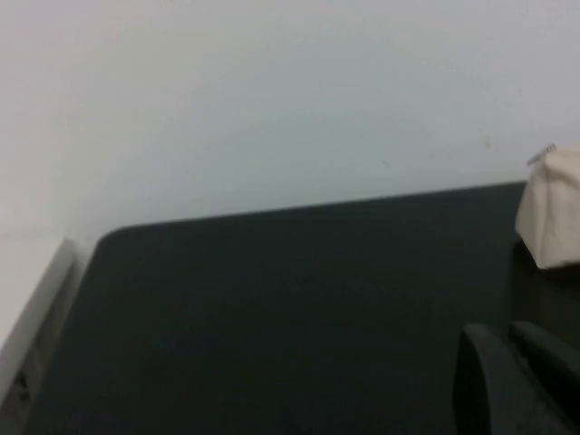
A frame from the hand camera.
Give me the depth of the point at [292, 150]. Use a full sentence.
The point at [292, 150] lies at roughly 60.9 centimeters from the camera.
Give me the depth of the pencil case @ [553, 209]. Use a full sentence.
The pencil case @ [553, 209] lies at roughly 45.4 centimeters from the camera.
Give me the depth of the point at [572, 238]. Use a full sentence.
The point at [572, 238] lies at roughly 45.3 centimeters from the camera.
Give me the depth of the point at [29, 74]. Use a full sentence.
The point at [29, 74] lies at roughly 54.8 centimeters from the camera.
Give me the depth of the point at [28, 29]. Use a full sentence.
The point at [28, 29] lies at roughly 52.7 centimeters from the camera.
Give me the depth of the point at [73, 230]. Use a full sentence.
The point at [73, 230] lies at roughly 63.8 centimeters from the camera.
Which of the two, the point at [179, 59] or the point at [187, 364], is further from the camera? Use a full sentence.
Between the point at [179, 59] and the point at [187, 364], the one lying at greater depth is the point at [179, 59].
